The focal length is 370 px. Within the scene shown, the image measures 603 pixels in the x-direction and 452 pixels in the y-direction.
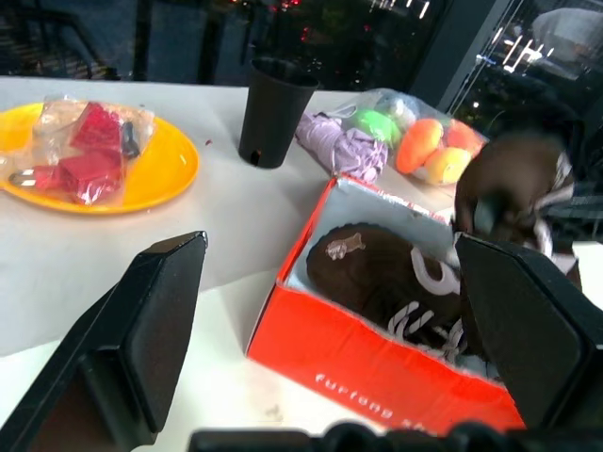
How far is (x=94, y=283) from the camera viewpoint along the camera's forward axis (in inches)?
10.51

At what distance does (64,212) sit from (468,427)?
0.343 m

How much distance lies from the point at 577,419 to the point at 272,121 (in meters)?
0.389

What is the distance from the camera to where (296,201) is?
1.409ft

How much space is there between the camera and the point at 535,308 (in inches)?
2.78

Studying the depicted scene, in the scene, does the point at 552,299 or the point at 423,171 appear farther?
the point at 423,171

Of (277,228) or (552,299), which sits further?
(277,228)

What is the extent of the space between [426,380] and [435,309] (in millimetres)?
84

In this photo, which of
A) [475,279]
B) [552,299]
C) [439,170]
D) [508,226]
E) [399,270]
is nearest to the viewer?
[552,299]

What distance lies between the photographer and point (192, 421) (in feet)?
0.703

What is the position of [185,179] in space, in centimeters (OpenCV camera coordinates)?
(-11.6, -4.8, 36.7)

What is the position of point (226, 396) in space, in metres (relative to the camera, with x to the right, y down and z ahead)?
(-0.047, 0.106, 0.231)

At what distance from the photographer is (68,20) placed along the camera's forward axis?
0.841 m

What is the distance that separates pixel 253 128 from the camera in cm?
42.5

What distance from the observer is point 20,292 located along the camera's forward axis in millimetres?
243

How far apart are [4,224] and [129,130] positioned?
0.467 feet

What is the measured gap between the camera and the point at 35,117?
359 millimetres

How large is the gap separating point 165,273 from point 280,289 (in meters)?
0.137

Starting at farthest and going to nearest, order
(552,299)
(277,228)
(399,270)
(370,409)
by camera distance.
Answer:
(277,228) > (399,270) > (370,409) > (552,299)

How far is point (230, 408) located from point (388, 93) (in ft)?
1.813

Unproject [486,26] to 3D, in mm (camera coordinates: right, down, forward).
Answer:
(583, -637, 1160)

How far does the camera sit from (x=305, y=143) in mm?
520

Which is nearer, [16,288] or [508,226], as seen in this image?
[508,226]
